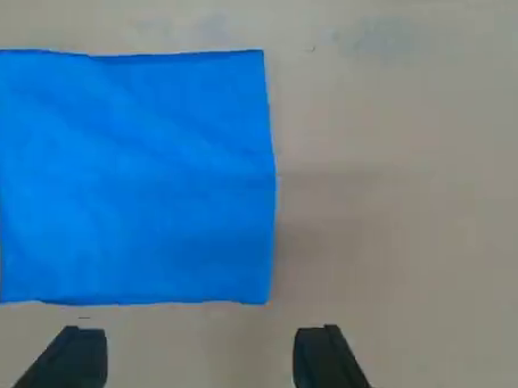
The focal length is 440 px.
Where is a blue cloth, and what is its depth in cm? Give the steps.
Location: (134, 165)
Edges: (123, 56), (123, 304)
Apparent size = 304 - 56 = 248 px
True size ≈ 34.6 cm
Distance = focal length * true size / apparent size = 440 * 34.6 / 248 = 61.4 cm
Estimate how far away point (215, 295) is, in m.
0.638
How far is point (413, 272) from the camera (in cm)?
63.8
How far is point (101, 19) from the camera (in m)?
0.557
